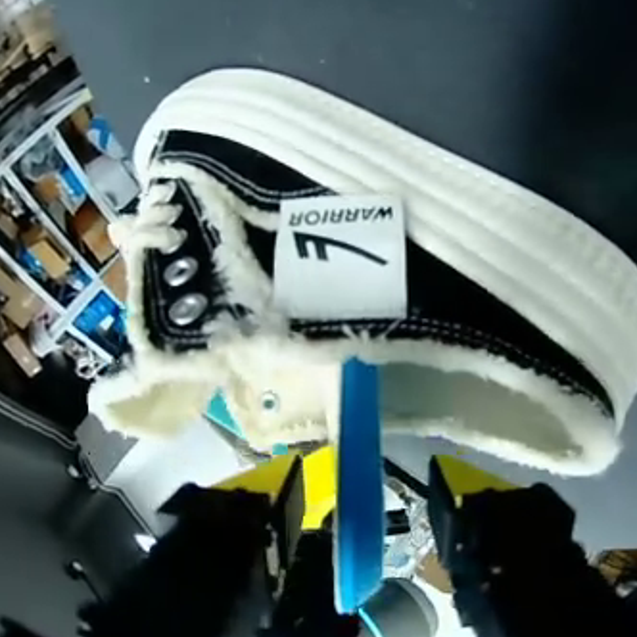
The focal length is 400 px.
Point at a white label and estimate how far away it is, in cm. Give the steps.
Pixel: (340, 246)
Endpoints: (275, 258), (403, 258)
Apparent size = 403 - 275 = 128 px
True size ≈ 3.4 cm
Distance = focal length * true size / apparent size = 400 * 3.4 / 128 = 10.6 cm
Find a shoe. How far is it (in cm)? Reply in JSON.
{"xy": [515, 357], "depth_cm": 8.8}
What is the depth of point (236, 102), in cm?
13.5
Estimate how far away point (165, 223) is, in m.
0.135
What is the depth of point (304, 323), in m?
0.099
